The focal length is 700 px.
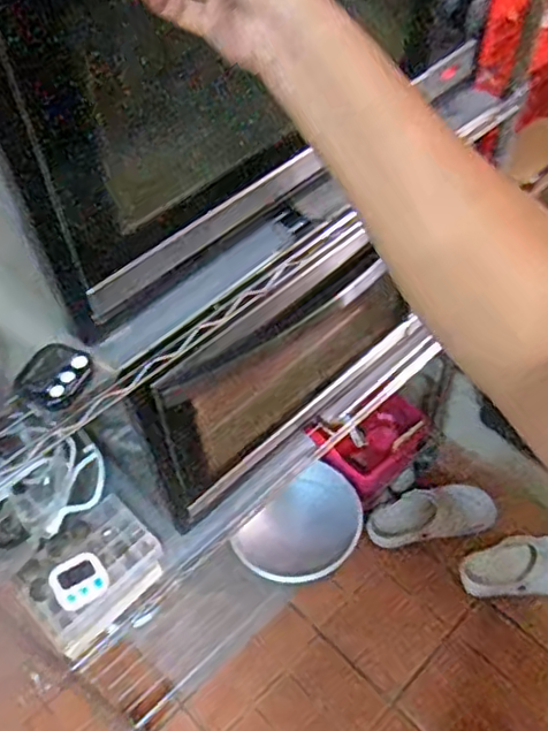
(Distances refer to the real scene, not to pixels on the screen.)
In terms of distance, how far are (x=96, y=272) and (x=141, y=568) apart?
49.8cm

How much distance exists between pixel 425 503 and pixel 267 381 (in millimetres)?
742

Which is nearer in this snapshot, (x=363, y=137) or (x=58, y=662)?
(x=363, y=137)

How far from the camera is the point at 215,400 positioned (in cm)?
100.5

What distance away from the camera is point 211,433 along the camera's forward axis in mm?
1036

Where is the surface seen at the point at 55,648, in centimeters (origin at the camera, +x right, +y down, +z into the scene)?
(-29.0, 37.6, 92.8)

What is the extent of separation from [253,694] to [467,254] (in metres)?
1.312

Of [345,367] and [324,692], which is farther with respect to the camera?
[324,692]

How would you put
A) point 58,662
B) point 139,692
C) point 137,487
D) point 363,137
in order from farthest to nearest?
point 139,692 > point 137,487 > point 58,662 > point 363,137

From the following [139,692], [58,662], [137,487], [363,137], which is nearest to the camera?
[363,137]

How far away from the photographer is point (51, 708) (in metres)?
1.500

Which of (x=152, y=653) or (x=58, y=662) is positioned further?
(x=152, y=653)

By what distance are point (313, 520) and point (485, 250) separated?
1105 millimetres

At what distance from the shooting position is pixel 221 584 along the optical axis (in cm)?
148.6

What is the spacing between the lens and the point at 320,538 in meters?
1.419

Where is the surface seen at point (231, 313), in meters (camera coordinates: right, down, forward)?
(-0.044, -0.055, 0.729)

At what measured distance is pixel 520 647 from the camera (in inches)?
59.69

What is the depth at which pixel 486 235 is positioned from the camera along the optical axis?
387 mm

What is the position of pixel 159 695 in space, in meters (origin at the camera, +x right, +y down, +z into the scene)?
(-0.227, 0.653, 1.390)

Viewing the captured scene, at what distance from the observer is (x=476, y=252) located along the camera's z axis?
38.9 centimetres

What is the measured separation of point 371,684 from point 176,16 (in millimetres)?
1414

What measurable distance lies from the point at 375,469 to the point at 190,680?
0.573m

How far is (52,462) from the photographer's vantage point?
3.269 ft
